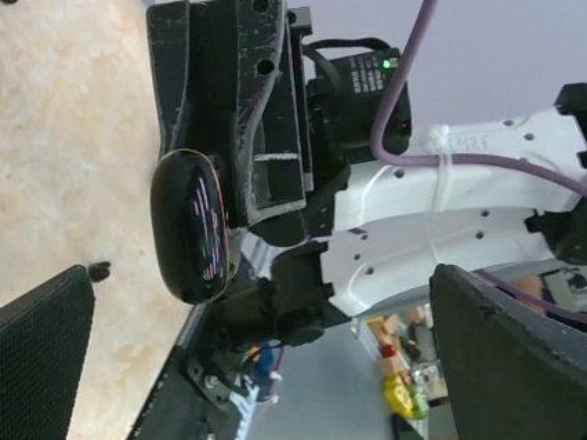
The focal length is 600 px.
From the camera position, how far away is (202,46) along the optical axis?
0.893ft

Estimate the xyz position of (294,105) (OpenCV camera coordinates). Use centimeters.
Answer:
(0.0, -5.6, 28.9)

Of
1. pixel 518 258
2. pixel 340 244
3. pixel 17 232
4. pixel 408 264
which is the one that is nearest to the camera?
pixel 17 232

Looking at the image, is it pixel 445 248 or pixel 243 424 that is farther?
pixel 243 424

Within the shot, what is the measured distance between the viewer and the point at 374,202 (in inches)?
16.59

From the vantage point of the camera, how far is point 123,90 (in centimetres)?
64.2

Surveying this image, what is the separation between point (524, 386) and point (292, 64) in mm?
206

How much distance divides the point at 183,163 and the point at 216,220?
0.02 m

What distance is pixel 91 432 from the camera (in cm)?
46.1

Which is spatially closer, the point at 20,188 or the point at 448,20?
the point at 20,188

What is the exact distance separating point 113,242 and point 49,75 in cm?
16.9

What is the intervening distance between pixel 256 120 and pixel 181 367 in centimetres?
39.7

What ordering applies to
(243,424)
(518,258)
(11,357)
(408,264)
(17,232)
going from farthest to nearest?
(243,424)
(408,264)
(518,258)
(17,232)
(11,357)

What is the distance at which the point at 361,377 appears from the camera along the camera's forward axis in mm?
937

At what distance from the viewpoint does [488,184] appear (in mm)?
419

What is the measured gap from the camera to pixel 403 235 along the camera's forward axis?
538 mm

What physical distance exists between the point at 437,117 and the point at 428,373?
1.846 feet

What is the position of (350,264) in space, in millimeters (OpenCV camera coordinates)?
(51, 41, 557)

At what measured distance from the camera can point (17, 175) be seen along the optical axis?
1.553ft

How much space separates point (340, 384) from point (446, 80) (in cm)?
44.6

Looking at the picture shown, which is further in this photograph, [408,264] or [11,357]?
[408,264]

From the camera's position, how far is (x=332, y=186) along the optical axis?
0.40m

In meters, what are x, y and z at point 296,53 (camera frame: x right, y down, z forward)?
(0.001, -0.081, 0.289)
